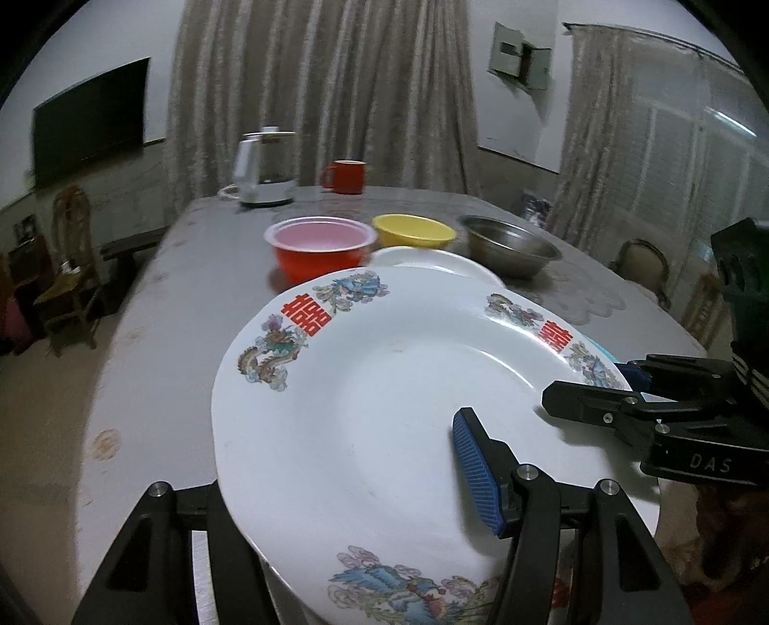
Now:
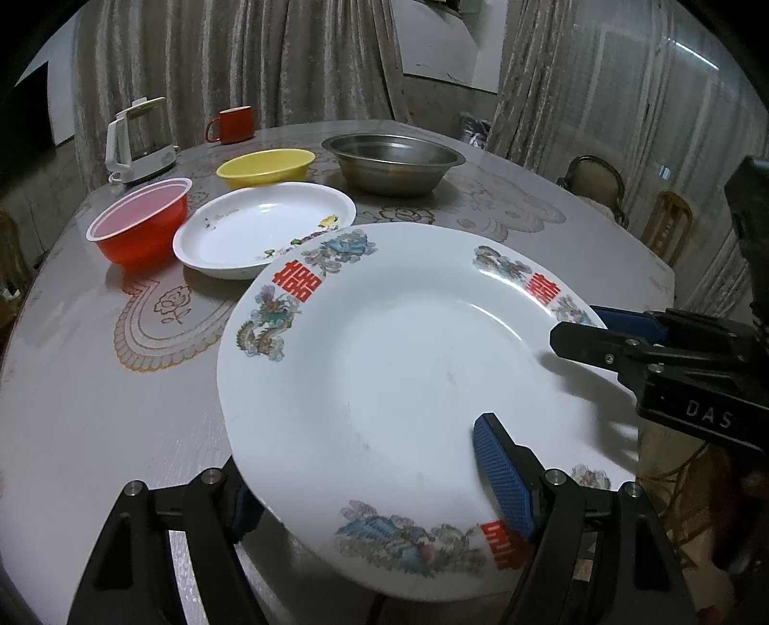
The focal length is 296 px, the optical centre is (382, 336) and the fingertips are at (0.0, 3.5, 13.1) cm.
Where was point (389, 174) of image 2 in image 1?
[505, 257]
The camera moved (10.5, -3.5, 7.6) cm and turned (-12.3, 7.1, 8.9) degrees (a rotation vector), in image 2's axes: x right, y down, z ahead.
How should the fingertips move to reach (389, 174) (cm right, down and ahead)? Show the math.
Same point in image 1: (505, 257)
Lens distortion: too large to triangulate
Depth ≈ 27.3 cm
Right of the camera ≈ 0.8 cm
Down from the camera ≈ -16.7 cm
From the fingertips = (right, down, depth) - fingertips = (0.8, -16.7, 27.3) - (0.0, 3.5, 13.1) = (0.8, -20.2, 14.2) cm
Between the fingers? no
